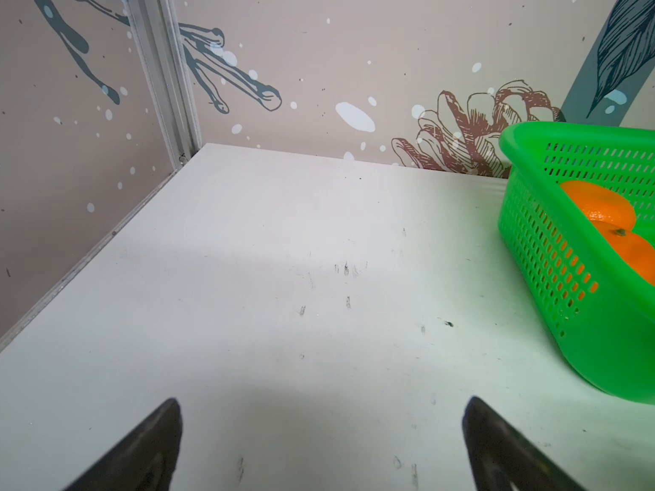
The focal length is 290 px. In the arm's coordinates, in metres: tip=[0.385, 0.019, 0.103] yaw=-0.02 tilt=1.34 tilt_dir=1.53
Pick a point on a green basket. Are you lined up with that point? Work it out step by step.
Green basket: at (643, 339)
Where the gripper would land, going straight down: (311, 486)
Gap right in the picture ≈ 0.185 m
Gap up in the picture ≈ 0.051 m
Picture right, in the arm's axes = (cos(yaw), sin(yaw)) = (cos(-0.02), sin(-0.02)) = (1.000, -0.020)
Picture up, in the arm's axes = (-sin(yaw), cos(yaw)) = (0.020, 1.000)
Move = gap right · picture right + gap up · picture up = 0.185 · (1.000, -0.020) + 0.051 · (0.020, 1.000) = (0.186, 0.047) m
Target = tip + move = (0.385, 0.019) + (0.186, 0.047) = (0.571, 0.066) m
Length of the move = √(0.186² + 0.047²) = 0.192 m
Lined up (within 0.02 m)? 0.192 ≥ 0.02, so no
